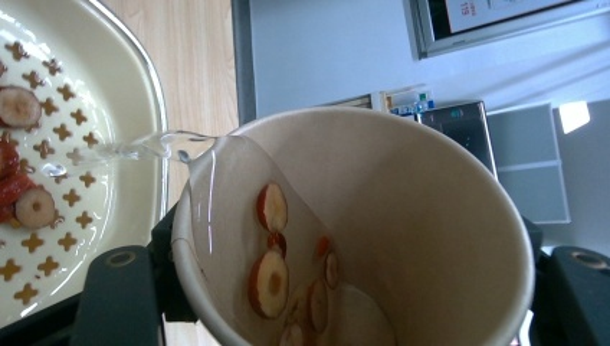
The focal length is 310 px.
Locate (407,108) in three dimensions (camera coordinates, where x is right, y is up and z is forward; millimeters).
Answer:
(517, 318, 1557)

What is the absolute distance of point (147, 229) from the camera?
0.14m

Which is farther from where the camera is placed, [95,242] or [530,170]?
[530,170]

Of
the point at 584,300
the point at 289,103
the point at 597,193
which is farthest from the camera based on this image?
the point at 597,193

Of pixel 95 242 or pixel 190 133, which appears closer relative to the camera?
pixel 95 242

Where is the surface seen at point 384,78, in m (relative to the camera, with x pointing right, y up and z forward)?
(0.372, 0.433, 1.439)

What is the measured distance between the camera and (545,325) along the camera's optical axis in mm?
63

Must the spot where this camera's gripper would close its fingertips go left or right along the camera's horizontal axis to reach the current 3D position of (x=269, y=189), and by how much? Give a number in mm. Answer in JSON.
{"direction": "left", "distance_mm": 20}

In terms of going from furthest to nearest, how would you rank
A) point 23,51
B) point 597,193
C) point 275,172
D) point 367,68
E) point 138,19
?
point 597,193
point 367,68
point 138,19
point 23,51
point 275,172

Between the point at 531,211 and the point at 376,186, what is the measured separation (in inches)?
85.79

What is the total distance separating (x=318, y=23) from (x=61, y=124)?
63.81 inches

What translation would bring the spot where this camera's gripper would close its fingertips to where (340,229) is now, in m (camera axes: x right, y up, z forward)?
(0.007, -0.018, 0.021)

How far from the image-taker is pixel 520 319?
5.8cm

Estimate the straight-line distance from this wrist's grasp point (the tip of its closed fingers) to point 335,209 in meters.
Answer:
0.02

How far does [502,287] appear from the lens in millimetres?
67

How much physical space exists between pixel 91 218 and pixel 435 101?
1.73 metres

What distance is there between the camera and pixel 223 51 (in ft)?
1.52

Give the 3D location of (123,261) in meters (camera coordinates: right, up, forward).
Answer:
(-0.037, -0.018, 0.064)

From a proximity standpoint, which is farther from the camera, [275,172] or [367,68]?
[367,68]

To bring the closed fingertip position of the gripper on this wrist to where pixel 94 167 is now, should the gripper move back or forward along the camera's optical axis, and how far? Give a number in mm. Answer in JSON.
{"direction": "forward", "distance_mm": 33}

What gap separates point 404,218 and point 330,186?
0.03 metres

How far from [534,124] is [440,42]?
95.2 cm

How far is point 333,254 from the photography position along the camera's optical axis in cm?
13.7

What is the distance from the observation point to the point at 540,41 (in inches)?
48.13

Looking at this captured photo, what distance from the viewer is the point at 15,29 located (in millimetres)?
123

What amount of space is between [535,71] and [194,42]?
1535 mm

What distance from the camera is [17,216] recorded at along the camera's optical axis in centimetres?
11.1
